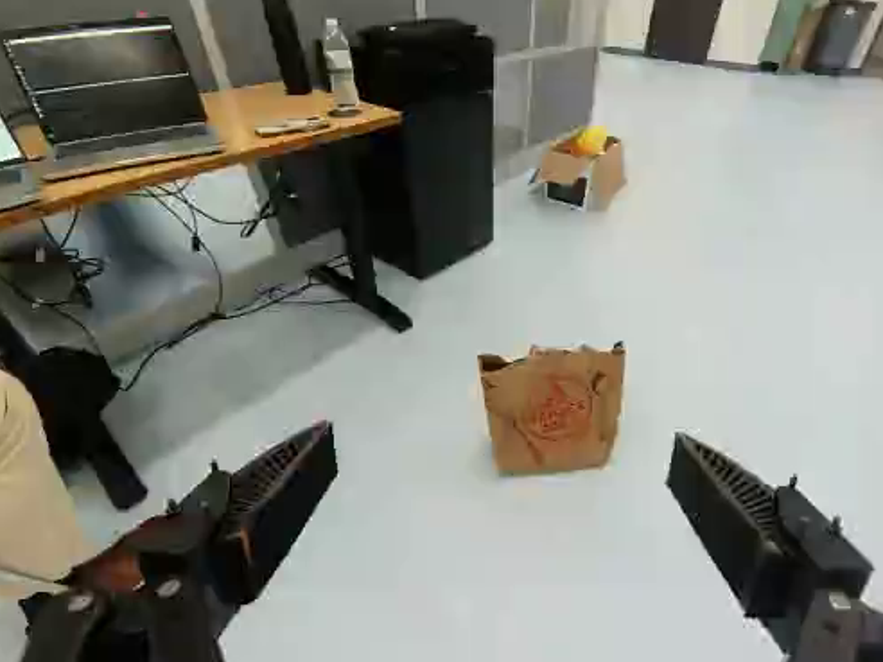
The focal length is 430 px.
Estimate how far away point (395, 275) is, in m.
1.838
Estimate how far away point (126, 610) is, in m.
0.103
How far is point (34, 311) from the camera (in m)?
1.297
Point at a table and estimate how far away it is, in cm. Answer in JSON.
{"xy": [322, 130], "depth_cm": 99.4}
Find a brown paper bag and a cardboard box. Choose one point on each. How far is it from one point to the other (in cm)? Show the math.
Brown paper bag: pixel (551, 415), depth ≈ 105.6 cm
Cardboard box: pixel (611, 174), depth ≈ 239.9 cm
Gap across the image ≈ 122.8 cm
Depth gap = 239.9 - 105.6 = 134.3 cm
Total distance = sqrt(gap across the image^2 + depth gap^2) = sqrt(122.8^2 + 134.3^2) = 182.0 cm
